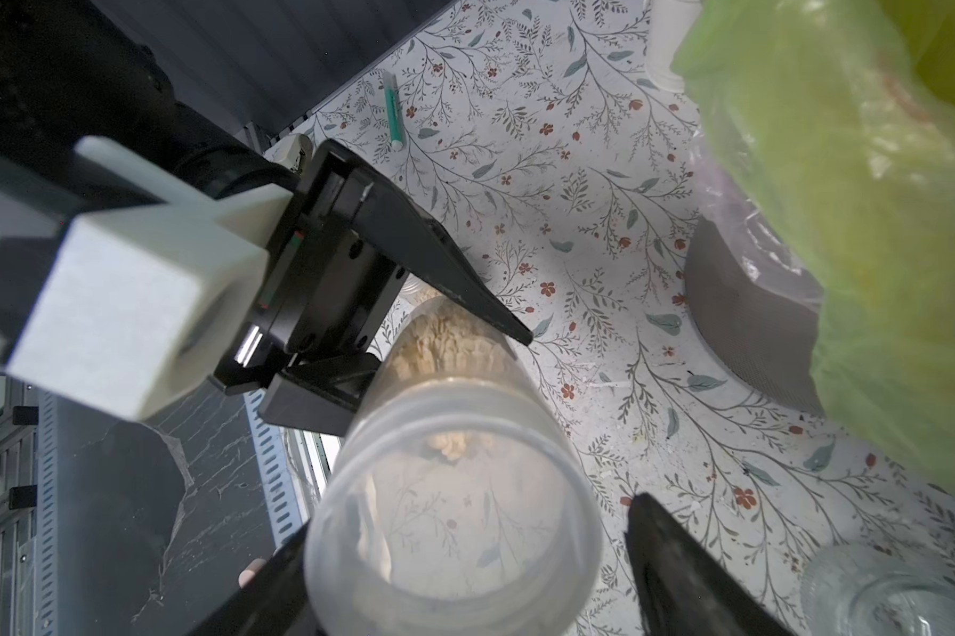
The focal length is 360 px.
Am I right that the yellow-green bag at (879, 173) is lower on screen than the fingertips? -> No.
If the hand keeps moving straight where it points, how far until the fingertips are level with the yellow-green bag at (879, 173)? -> Approx. 27 millimeters.
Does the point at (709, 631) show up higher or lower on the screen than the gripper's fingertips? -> In the photo, the point at (709, 631) appears lower than the gripper's fingertips.
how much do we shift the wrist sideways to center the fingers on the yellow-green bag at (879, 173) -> It comes to 89 millimeters right.
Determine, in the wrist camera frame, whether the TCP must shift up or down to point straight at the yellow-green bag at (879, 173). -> Up, in the image.
